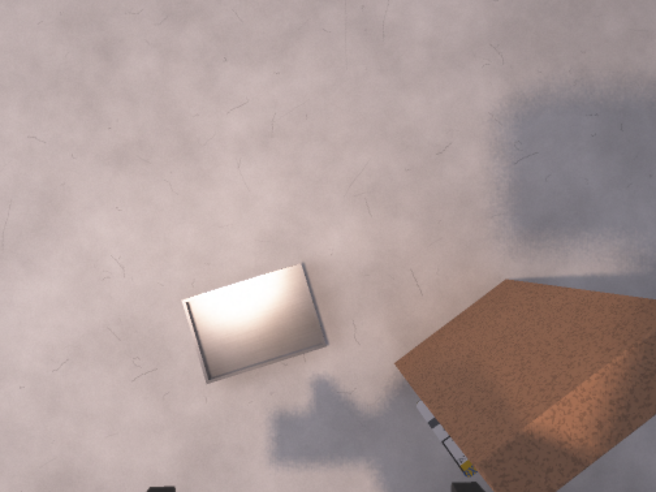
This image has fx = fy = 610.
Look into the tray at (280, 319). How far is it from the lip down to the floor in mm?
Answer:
8 millimetres
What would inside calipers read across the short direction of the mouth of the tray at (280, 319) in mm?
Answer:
48 millimetres
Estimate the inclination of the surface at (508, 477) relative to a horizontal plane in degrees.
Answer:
0°
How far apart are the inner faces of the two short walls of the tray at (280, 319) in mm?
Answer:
70 millimetres
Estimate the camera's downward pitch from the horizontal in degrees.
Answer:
88°
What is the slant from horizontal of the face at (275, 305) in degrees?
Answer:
0°
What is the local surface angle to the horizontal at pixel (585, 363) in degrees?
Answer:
90°
